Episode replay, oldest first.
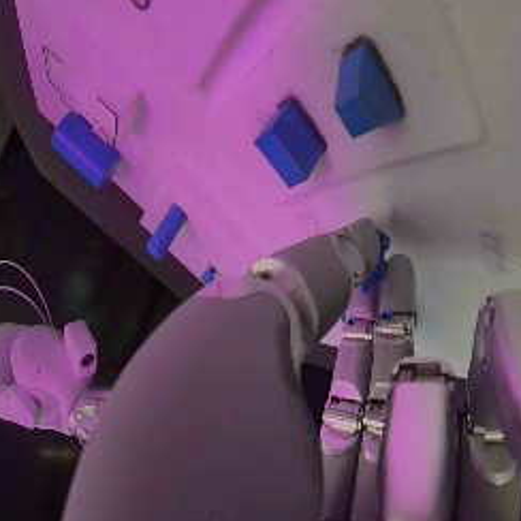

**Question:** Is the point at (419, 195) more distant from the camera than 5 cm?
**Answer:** Yes

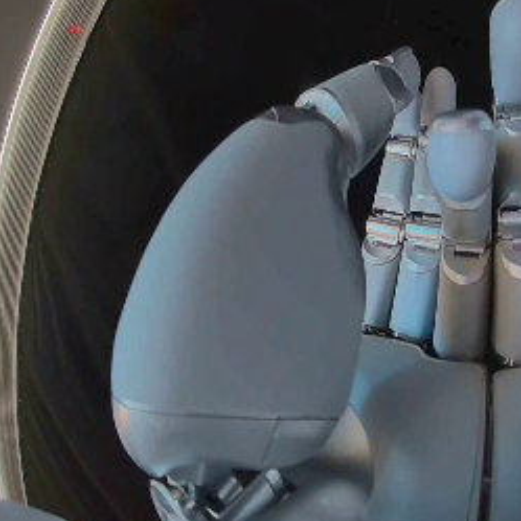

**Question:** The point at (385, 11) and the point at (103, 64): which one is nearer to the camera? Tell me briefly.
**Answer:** Should be the point at (385, 11).

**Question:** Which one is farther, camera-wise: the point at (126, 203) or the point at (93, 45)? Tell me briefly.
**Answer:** The point at (93, 45).

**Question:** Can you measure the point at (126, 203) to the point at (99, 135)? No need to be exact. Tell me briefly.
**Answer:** Just about 26 cm.

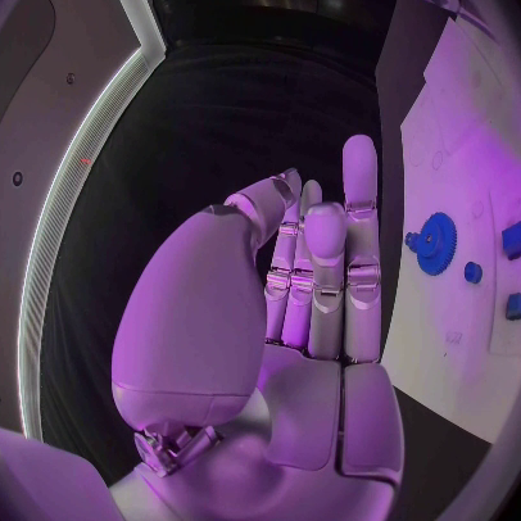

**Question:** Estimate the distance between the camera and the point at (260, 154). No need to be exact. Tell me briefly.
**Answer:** Depth: 58 cm.

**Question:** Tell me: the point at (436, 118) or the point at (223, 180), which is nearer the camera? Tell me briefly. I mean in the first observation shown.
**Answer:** Going with the point at (436, 118).

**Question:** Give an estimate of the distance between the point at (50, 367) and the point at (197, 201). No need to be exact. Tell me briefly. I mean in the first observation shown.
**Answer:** 27 cm or so.

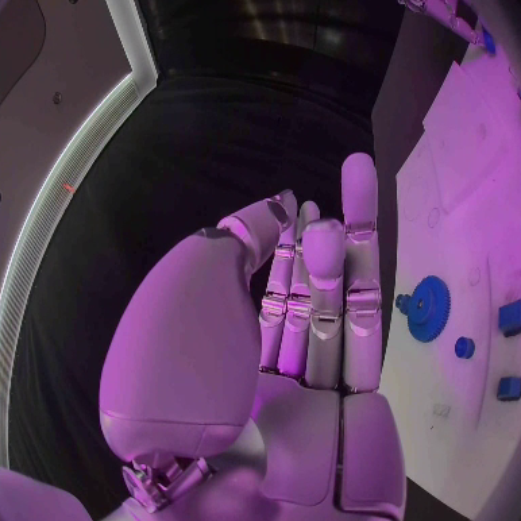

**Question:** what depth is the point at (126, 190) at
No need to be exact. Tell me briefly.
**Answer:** Looks like 69 cm.

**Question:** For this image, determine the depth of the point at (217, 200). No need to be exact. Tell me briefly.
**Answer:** Around 62 cm.

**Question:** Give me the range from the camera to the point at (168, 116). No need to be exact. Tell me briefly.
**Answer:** 83 cm, roughly.

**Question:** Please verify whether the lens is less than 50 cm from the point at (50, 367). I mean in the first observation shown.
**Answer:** Yes

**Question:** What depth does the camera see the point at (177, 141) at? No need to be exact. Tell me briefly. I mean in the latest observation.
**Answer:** Looks like 75 cm.

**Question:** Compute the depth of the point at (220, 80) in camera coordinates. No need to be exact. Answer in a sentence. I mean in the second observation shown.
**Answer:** That's 61 cm.

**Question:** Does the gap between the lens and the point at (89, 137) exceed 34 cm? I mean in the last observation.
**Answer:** Yes

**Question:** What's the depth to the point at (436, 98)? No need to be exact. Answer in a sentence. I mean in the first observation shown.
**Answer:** Its depth is about 7 cm.

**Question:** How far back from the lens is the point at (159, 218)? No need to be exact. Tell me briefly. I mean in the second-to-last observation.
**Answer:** Roughly 59 cm from the viewpoint.

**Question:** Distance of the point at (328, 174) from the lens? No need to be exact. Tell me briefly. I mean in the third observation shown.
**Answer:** Somewhere near 56 cm.

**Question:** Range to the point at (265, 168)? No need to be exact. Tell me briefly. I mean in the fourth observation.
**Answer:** Somewhere near 65 cm.

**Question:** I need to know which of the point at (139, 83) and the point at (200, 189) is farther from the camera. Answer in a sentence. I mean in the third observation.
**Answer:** My answer is the point at (139, 83).

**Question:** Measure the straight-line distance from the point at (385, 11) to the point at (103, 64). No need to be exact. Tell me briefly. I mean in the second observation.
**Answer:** Estimated: 97 cm.

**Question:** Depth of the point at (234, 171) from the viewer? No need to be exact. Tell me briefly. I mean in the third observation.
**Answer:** Approximately 58 cm.

